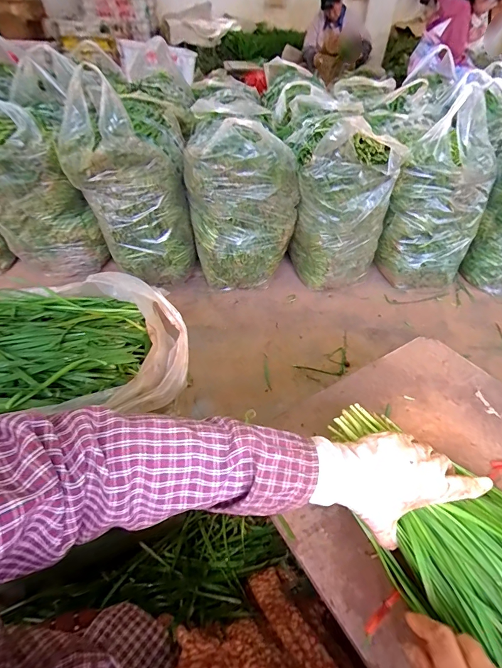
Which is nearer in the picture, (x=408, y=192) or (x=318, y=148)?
(x=318, y=148)

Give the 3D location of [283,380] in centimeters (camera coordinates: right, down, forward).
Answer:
(9.2, 13.1, 100.8)

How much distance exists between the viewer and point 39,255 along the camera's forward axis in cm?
122.1

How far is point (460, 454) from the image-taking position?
471 millimetres

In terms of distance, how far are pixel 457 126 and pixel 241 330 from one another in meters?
0.86

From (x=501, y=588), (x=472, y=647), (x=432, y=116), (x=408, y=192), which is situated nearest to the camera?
(x=472, y=647)

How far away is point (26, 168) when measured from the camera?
100.9 cm

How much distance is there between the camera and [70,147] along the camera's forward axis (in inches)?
39.94

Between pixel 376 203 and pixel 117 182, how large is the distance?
0.77 m

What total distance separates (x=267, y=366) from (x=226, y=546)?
49.4 centimetres

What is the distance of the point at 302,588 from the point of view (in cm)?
50.1

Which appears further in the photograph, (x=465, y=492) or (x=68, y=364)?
(x=68, y=364)

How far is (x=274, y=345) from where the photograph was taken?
110.5 cm

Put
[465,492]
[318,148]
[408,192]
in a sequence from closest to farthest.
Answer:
[465,492]
[318,148]
[408,192]

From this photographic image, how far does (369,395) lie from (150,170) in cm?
91.7

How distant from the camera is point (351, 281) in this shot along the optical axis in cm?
129.2

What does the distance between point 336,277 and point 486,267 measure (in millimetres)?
534

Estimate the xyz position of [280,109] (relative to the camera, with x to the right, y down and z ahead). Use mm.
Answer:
(111, -856, 1353)

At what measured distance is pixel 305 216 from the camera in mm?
1164

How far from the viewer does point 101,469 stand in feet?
0.88

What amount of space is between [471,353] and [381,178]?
606 millimetres

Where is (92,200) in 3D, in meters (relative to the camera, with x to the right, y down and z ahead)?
(-0.463, -0.392, 1.037)

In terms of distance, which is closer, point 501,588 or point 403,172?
point 501,588
